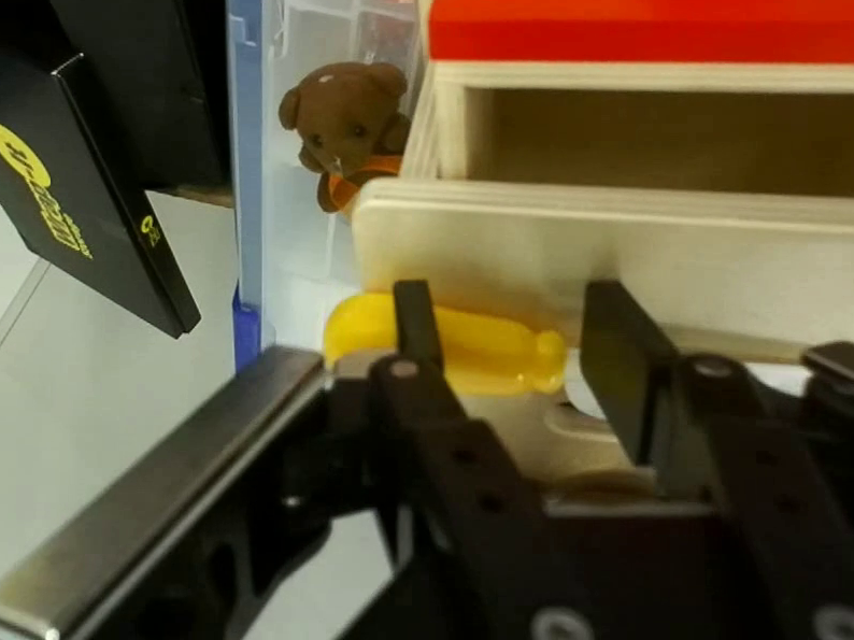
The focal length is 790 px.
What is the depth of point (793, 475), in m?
0.093
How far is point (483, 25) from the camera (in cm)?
13.9
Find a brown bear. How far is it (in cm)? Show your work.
Position in the image: (337, 109)
Opposite edges: (299, 154), (397, 108)
Apparent size = sqrt((397 - 299)^2 + (154 - 108)^2) = 108 px
Physical size ≈ 3.7 cm
Distance = focal length * physical size / apparent size = 790 * 3.7 / 108 = 27.1 cm
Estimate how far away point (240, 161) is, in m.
0.334
